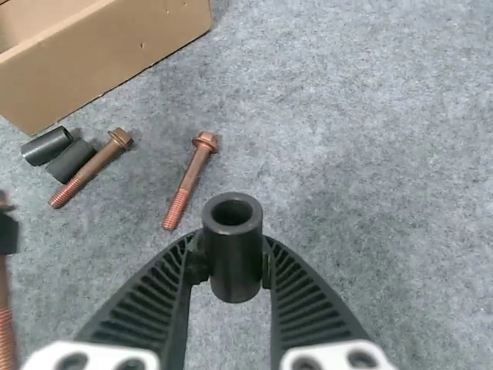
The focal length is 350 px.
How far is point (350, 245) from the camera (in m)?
0.229
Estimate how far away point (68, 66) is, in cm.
26.1
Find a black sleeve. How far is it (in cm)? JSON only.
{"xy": [231, 246], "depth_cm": 10.9}
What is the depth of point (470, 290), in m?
0.212
